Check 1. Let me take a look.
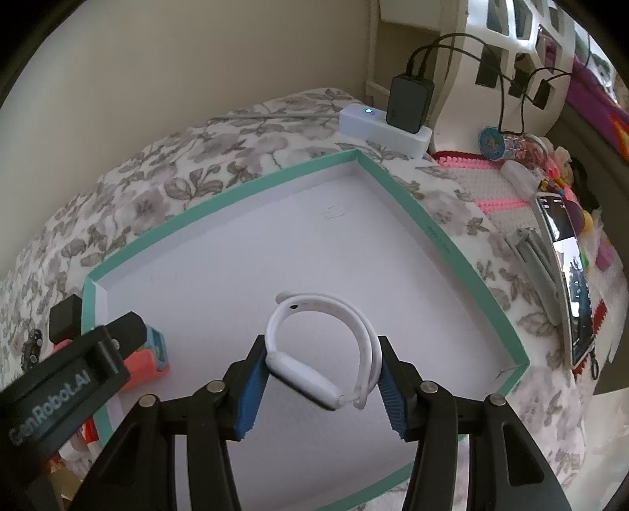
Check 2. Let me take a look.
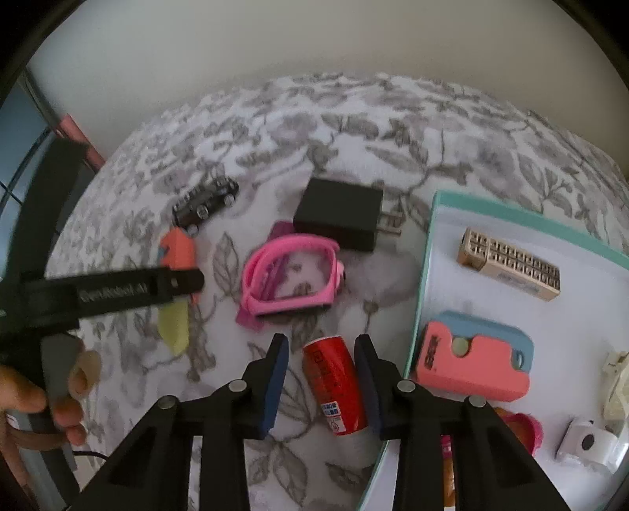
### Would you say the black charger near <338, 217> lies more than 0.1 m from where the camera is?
yes

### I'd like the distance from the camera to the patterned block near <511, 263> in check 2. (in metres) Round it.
The patterned block near <511, 263> in check 2 appears at a camera distance of 0.11 m.

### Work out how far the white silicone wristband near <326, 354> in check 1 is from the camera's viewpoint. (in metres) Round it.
The white silicone wristband near <326, 354> in check 1 is at a depth of 0.15 m.

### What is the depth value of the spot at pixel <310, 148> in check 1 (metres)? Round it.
The depth of the spot at pixel <310, 148> in check 1 is 0.25 m.

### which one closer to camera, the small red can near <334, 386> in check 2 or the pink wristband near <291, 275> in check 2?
Of the small red can near <334, 386> in check 2 and the pink wristband near <291, 275> in check 2, the shallower in depth is the small red can.

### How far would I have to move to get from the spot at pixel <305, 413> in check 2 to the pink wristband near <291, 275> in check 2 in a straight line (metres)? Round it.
The distance separating the spot at pixel <305, 413> in check 2 and the pink wristband near <291, 275> in check 2 is roughly 0.09 m.

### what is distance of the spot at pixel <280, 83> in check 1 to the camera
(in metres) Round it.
Measured from the camera, the spot at pixel <280, 83> in check 1 is 0.35 m away.

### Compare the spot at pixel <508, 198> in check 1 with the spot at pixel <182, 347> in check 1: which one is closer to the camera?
Between the spot at pixel <508, 198> in check 1 and the spot at pixel <182, 347> in check 1, the lens is nearest to the spot at pixel <182, 347> in check 1.

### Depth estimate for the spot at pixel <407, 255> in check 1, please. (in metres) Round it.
From the lens, the spot at pixel <407, 255> in check 1 is about 0.18 m away.

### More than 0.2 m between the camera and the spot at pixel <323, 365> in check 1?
no

